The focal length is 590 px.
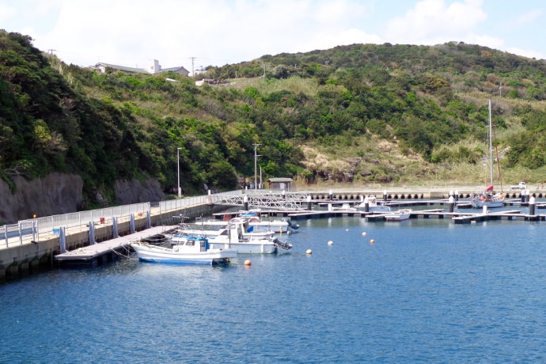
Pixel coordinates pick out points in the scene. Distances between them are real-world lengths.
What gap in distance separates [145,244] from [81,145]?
23.3 meters

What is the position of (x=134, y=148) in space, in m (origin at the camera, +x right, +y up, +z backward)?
(-17.72, 4.32, -76.06)

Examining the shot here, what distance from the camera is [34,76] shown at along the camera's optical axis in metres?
53.7

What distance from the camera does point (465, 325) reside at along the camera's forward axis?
26.7 meters

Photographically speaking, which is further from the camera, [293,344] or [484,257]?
[484,257]

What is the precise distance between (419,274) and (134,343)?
19.7 metres

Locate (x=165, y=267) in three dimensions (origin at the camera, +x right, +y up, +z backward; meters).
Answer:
(-7.17, -5.75, -39.66)

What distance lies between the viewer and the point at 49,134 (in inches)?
2009

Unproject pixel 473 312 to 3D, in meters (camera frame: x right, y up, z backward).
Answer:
(9.69, -6.33, -28.62)

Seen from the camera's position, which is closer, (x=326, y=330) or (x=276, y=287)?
(x=326, y=330)

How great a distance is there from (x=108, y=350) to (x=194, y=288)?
1026cm

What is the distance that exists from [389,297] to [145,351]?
1380 cm

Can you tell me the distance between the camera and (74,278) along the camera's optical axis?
35.4 m

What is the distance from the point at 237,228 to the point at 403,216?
2764 cm

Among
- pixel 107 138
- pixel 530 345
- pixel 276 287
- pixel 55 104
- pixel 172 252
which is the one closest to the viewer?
pixel 530 345

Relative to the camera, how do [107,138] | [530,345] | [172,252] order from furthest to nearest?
[107,138], [172,252], [530,345]

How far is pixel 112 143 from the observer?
68375 millimetres

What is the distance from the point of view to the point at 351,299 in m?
31.2

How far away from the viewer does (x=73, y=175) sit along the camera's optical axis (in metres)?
56.0

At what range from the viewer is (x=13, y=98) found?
5022 cm

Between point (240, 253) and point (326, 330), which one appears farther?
point (240, 253)

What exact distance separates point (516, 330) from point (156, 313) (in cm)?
1660

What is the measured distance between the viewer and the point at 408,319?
27.7 metres
